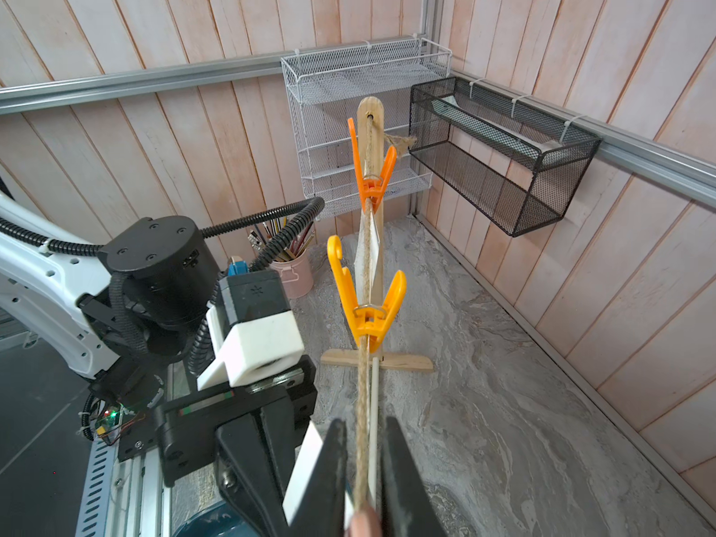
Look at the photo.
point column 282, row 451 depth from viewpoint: 18.2 centimetres
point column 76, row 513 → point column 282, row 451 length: 57.4 centimetres
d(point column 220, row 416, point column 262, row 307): 7.3 centimetres
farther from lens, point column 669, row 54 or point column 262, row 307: point column 669, row 54
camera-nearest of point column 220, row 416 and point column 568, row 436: point column 220, row 416
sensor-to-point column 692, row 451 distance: 44.6 centimetres
